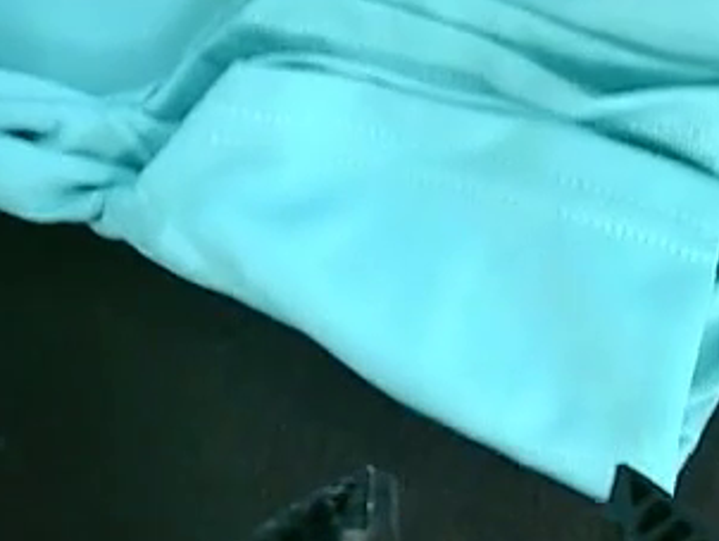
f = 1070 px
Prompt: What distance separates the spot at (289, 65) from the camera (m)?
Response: 0.239

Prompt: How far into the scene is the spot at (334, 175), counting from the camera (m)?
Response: 0.235

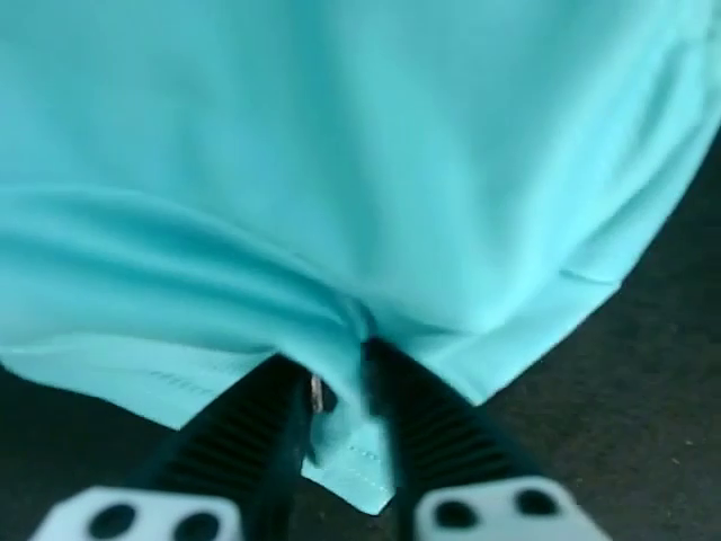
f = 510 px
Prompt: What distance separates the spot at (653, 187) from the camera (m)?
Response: 0.097

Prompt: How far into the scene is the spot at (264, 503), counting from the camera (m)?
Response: 0.081

